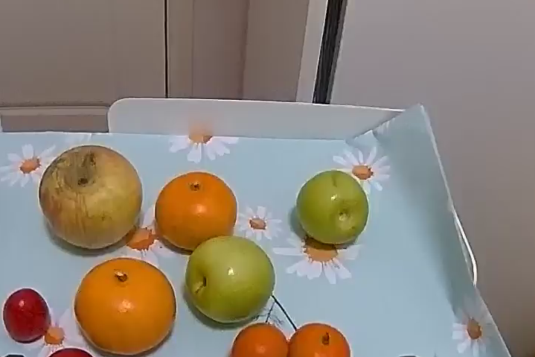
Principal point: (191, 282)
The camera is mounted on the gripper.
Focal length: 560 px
Taking the camera as the origin, where is the green apple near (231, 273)? Express it as x, y, z in m along x right, y down, z forward. (0.015, 0.027, 0.331)
